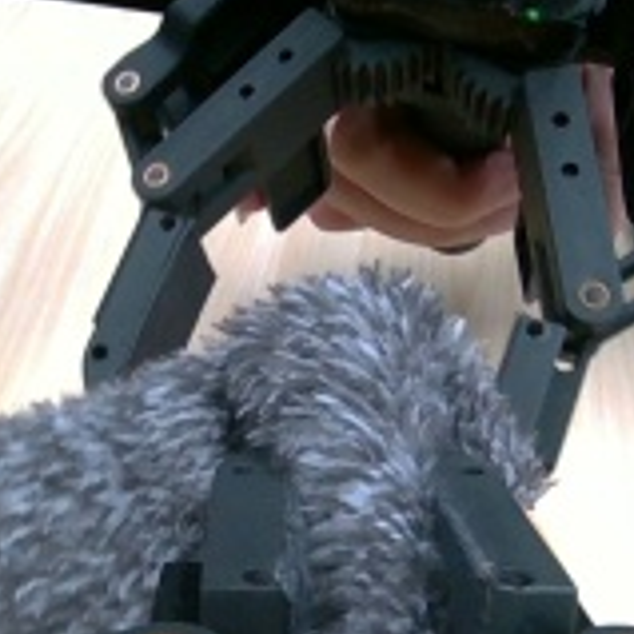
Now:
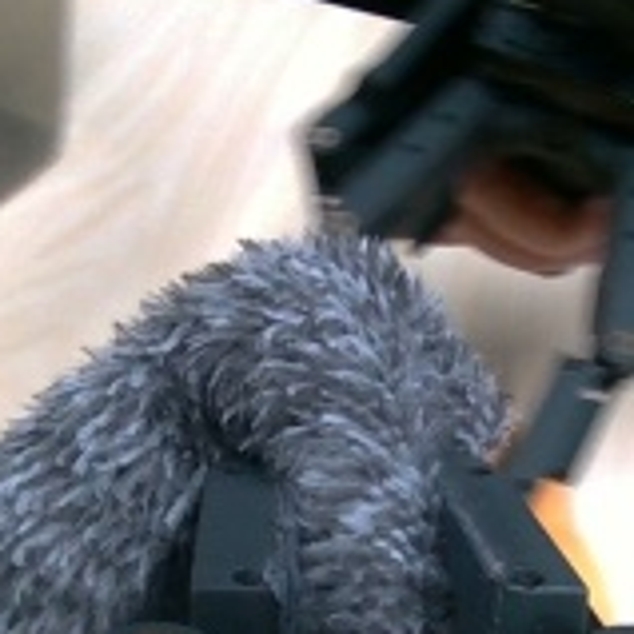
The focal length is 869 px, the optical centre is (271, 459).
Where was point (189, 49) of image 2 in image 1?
[28, 89]
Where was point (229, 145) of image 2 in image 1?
[76, 199]
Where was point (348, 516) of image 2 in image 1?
moved
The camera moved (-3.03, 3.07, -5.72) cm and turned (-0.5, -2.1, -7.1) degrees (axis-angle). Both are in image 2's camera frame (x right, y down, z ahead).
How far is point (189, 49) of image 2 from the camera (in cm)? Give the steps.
In image 1: (28, 89)
Lens distortion: small
Without the rotation = (28, 89) rotated by (0.5, 2.1, 7.1) degrees = (109, 58)
Disparity in x = 109 − 189 = -80 px
Pixels from centre = 109 − 271 = -162 px
Depth = (focal length × move right − pixels from centre × move ahead) / disparity = (869 × (-3.03) − (-162) × (-5.72)) / (-80) = (-2633.07 − 926.64) / (-80) = -3559.71 / (-80) = 44.5 cm
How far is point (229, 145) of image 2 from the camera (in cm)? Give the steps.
In image 1: (76, 199)
Lens distortion: small
Without the rotation = (76, 199) rotated by (0.5, 2.1, 7.1) degrees = (142, 172)
Disparity in x = 142 − 229 = -87 px
Pixels from centre = 142 − 271 = -129 px
Depth = (focal length × move right − pixels from centre × move ahead) / disparity = (869 × (-3.03) − (-129) × (-5.72)) / (-87) = (-2633.07 − 737.88) / (-87) = -3370.95 / (-87) = 38.7 cm
